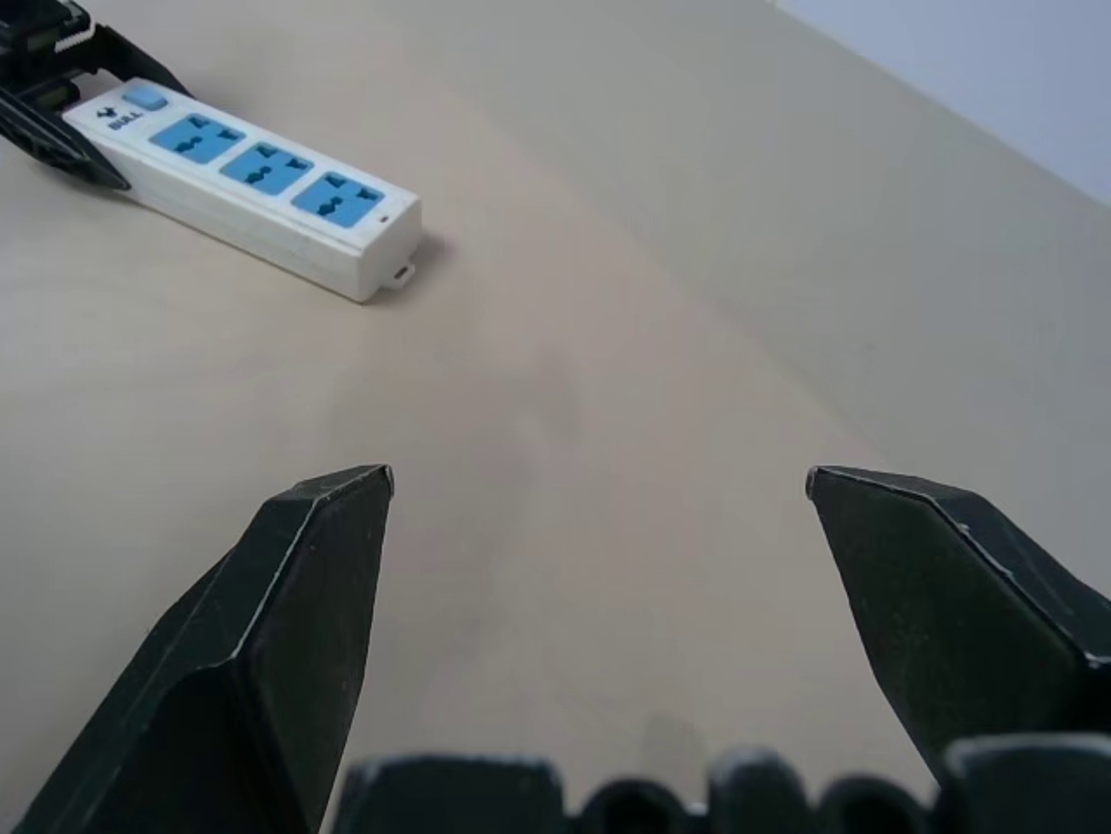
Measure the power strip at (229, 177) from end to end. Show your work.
Real size ≈ 17.9 cm
Opposite edges: (74, 107), (410, 259)
Apparent size = √((410 - 74)² + (259 - 107)²) = 369 px
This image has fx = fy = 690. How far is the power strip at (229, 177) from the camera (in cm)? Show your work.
Distance = focal length · real size / apparent size = 690 · 17.9 / 369 = 33.5 cm
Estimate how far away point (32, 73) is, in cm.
33.4
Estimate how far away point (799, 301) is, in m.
0.413
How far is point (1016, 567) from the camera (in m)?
0.066
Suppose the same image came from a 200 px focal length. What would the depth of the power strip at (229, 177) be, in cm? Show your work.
Distance = focal length · real size / apparent size = 200 · 17.9 / 369 = 9.7 cm
